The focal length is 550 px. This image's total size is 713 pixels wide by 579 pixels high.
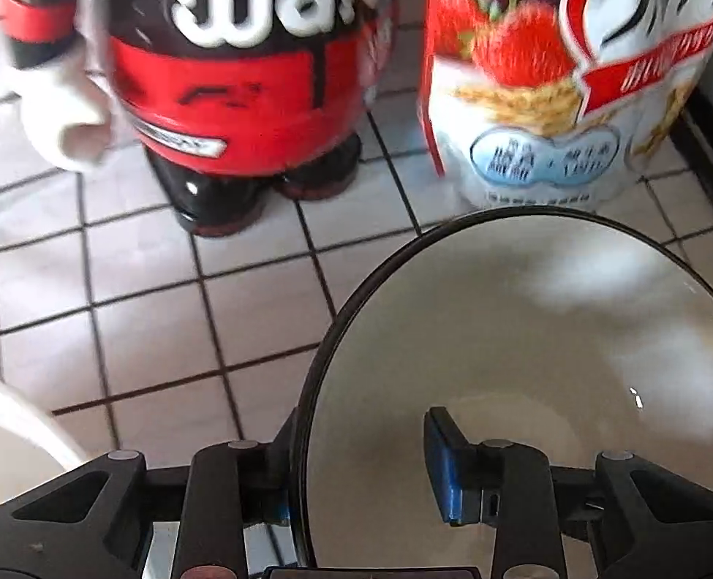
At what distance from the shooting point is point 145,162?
0.238 meters

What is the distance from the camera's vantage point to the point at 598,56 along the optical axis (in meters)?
0.151

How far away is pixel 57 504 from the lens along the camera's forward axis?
0.250 feet

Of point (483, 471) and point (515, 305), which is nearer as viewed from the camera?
point (483, 471)

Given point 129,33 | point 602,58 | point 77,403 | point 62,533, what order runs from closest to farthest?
point 62,533, point 129,33, point 602,58, point 77,403

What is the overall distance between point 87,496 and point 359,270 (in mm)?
164

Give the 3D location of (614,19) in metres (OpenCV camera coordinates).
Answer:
(0.079, -0.083, 0.140)

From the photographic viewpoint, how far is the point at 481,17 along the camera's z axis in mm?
132

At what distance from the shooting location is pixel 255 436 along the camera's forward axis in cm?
20.0

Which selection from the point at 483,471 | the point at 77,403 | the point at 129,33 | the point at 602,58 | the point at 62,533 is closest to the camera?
the point at 62,533

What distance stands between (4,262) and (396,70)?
0.219 meters

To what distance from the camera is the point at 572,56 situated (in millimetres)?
149

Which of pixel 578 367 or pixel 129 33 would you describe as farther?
pixel 578 367

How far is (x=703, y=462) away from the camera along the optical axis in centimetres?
14.2

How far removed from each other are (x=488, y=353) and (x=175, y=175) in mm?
142

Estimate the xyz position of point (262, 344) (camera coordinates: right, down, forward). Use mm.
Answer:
(-37, 22, 214)

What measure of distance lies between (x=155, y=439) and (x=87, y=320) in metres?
0.058

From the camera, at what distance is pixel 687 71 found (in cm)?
18.7

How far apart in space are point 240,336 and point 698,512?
6.98 inches

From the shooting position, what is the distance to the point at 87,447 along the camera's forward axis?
0.188 m

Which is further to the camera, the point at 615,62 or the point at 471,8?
the point at 615,62

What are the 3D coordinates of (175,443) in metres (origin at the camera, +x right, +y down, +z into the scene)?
(-0.069, 0.058, 0.195)

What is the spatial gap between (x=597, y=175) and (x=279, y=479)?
175mm
